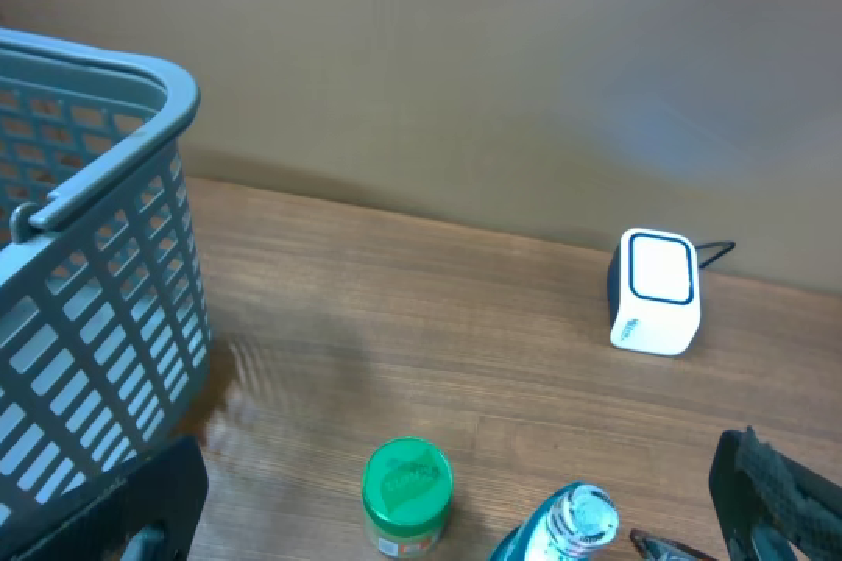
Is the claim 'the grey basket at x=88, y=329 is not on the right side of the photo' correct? Yes
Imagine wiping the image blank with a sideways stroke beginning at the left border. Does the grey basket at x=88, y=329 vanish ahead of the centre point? Yes
